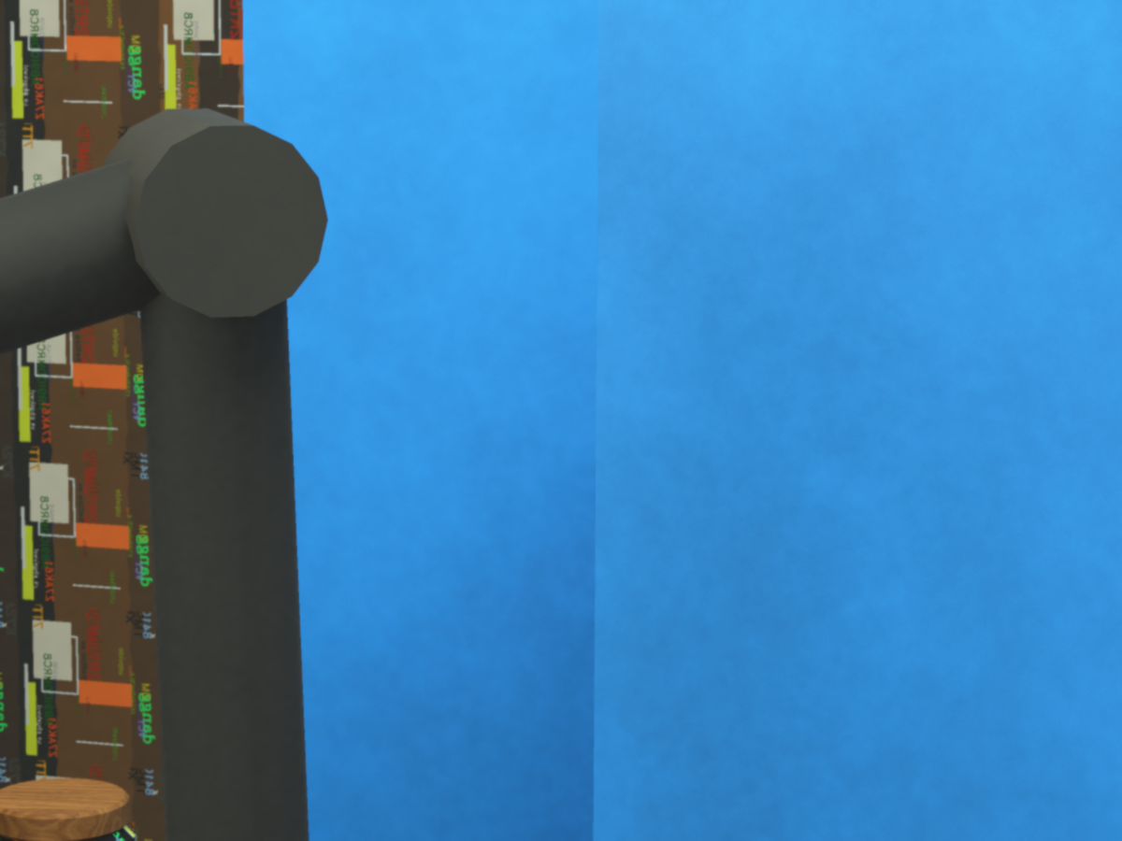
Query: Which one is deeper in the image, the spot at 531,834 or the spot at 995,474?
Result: the spot at 531,834
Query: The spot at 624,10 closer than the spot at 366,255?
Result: yes
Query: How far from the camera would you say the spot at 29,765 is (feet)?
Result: roughly 13.9 feet
